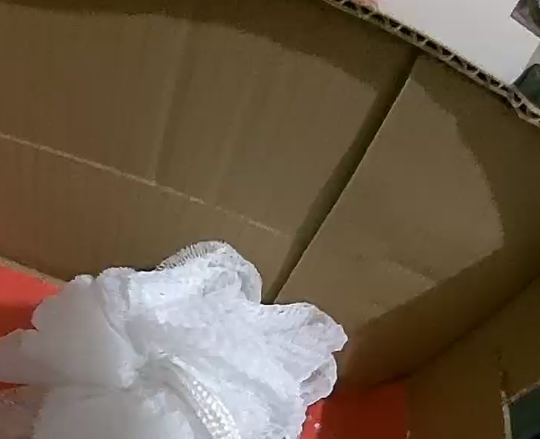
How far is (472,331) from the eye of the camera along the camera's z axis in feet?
0.49

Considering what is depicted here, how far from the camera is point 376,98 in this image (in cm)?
10.6

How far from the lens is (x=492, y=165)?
0.11 m

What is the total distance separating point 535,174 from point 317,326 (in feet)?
0.24

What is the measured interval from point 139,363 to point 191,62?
2.81 inches

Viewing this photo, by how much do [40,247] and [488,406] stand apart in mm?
167

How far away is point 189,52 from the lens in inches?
4.18

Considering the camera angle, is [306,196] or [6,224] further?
[6,224]

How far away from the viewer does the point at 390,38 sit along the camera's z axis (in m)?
0.10

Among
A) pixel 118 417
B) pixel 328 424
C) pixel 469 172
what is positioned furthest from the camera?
pixel 328 424

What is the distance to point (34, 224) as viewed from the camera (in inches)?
6.11

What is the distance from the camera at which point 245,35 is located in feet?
0.33

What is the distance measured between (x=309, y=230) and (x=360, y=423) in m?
0.09

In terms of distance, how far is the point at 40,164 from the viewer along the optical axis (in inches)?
5.34

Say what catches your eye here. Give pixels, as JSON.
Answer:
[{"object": "white mesh bath pouf", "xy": [163, 401]}]

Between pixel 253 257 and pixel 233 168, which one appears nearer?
pixel 233 168

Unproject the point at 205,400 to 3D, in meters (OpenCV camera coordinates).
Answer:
(-0.013, 0.038, 0.092)

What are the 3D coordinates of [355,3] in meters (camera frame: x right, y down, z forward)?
(0.020, -0.046, 0.092)
